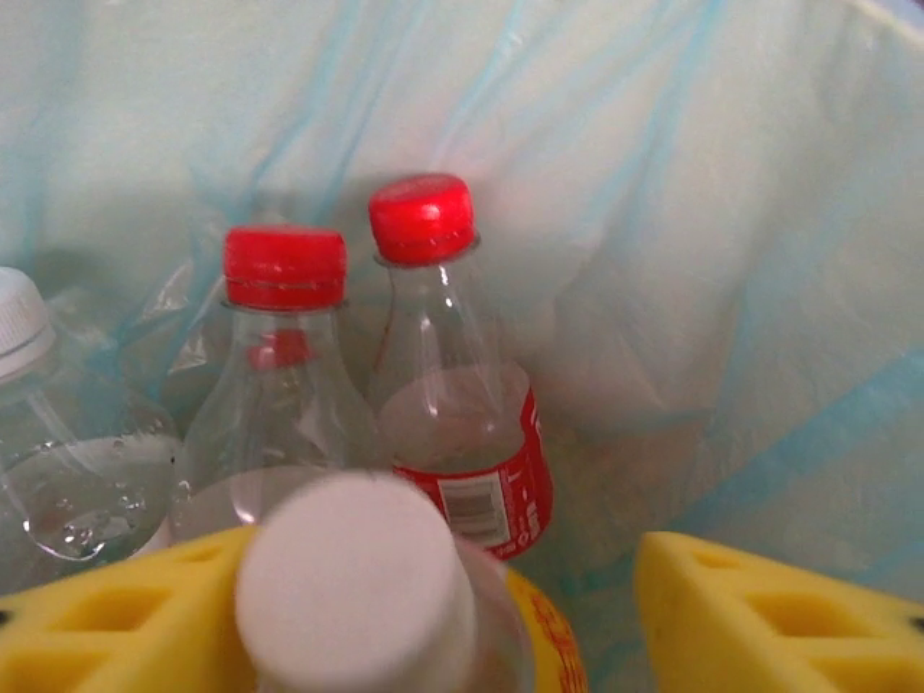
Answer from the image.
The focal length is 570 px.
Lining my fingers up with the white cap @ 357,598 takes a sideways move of 13 millimetres to the left.
